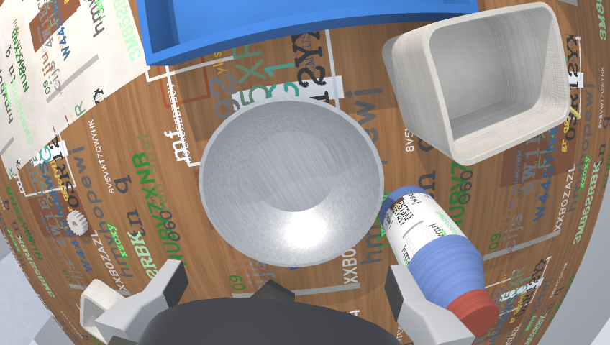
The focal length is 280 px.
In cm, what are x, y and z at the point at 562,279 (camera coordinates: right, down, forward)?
(40.3, 16.8, 27.8)

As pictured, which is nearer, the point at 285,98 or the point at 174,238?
the point at 285,98

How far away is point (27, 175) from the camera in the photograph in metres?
0.222

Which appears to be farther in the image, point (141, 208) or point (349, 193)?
point (141, 208)

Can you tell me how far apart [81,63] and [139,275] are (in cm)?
23.3

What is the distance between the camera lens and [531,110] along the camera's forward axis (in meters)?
0.152

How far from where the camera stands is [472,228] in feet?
0.781

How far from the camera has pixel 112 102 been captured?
0.197 meters

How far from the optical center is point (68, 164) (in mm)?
217

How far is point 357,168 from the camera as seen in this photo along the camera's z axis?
0.199m

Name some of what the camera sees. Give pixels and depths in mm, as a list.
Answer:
- bottle (438, 256): 138 mm
- gear (77, 223): 231 mm
- bowl (291, 181): 217 mm
- bolt (575, 113): 187 mm
- bin (481, 80): 186 mm

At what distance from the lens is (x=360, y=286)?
26.1 centimetres

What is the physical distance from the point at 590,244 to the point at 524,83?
8.838 feet

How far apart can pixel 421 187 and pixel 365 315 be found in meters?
0.161

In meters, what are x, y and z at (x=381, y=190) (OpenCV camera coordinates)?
(0.051, 0.012, 0.180)

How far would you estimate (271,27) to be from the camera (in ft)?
0.477

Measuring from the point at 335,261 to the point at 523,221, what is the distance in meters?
0.215

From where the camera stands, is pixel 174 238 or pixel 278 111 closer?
pixel 278 111
